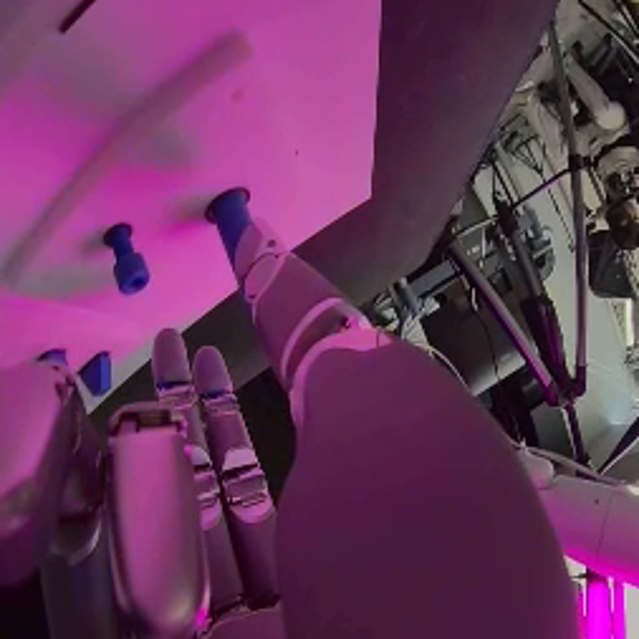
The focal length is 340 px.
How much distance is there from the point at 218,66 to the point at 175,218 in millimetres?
59

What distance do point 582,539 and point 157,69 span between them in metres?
0.515

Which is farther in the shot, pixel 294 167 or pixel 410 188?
pixel 410 188

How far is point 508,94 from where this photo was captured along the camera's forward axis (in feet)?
0.714

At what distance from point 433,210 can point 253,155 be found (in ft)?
0.944

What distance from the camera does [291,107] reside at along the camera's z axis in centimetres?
13.4

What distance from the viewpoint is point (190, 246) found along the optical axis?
0.165 m

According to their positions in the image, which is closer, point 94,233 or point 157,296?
point 94,233

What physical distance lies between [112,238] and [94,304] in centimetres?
4.7

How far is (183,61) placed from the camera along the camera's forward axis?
0.089 m

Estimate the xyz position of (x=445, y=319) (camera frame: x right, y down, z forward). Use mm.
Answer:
(572, -12, 1497)

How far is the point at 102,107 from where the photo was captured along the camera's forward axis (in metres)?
0.083

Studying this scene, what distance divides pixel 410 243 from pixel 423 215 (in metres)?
0.080

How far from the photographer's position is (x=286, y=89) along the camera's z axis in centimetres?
12.4

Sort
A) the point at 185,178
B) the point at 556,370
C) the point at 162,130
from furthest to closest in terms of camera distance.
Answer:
the point at 556,370 > the point at 185,178 > the point at 162,130

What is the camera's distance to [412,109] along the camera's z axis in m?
0.186

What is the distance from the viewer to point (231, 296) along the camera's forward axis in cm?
26.7

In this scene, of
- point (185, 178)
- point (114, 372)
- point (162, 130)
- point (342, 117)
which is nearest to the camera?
point (162, 130)

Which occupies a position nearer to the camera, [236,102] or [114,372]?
[236,102]

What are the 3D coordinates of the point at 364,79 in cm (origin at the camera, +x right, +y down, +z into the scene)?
(2.1, -8.7, 14.3)

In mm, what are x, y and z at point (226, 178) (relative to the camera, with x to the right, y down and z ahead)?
(-39, -50, 141)

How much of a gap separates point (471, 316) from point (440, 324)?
0.141m

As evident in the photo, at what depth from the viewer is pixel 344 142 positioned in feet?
0.579
